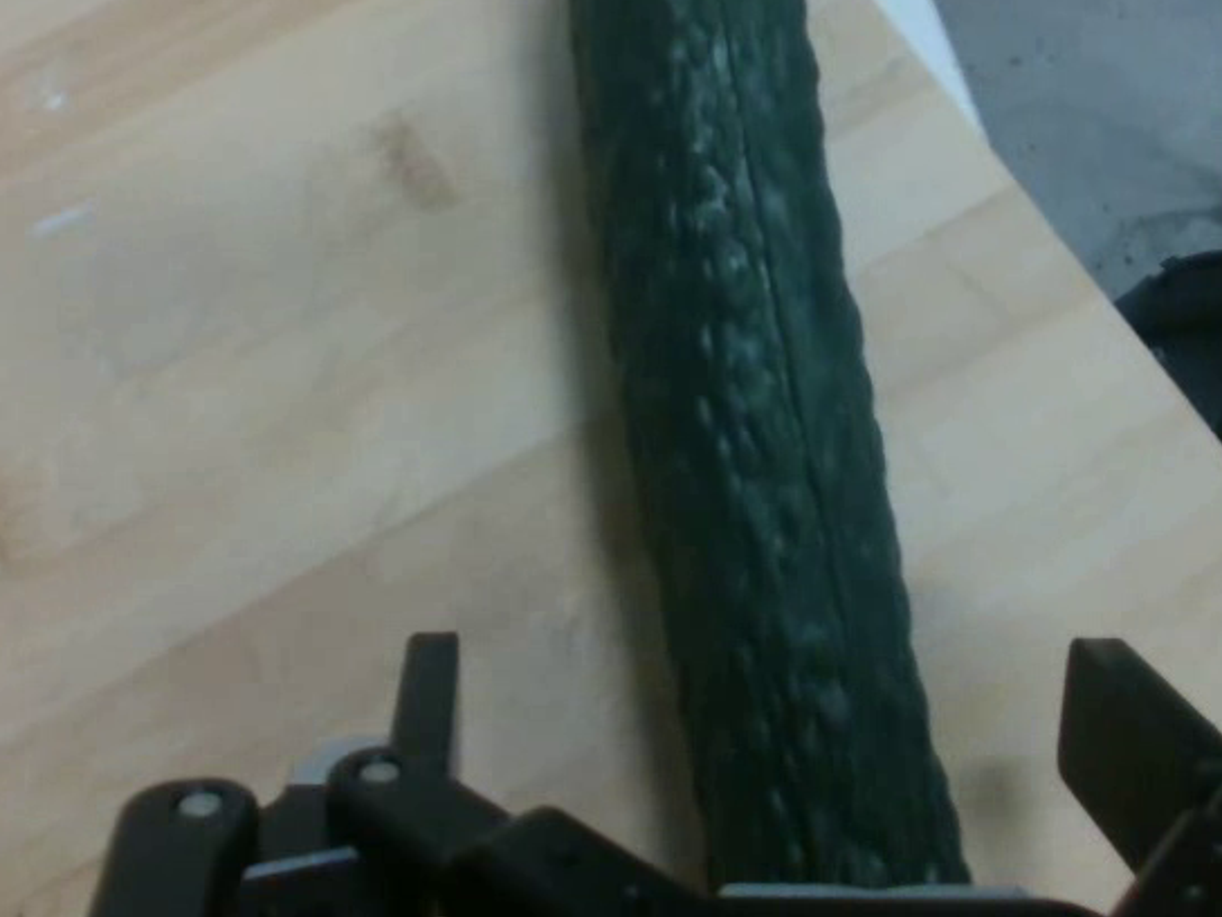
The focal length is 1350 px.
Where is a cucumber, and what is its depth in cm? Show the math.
Pixel: (744, 387)
Edges: (624, 413), (865, 369)
Apparent size = sqrt((865 - 624)**2 + (413 - 369)**2) = 245 px
Physical size ~ 3.6 cm
Depth = focal length * physical size / apparent size = 1350 * 3.6 / 245 = 19.8 cm
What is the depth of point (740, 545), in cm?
18.8
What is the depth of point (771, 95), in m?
0.20
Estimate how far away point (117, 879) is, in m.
0.11
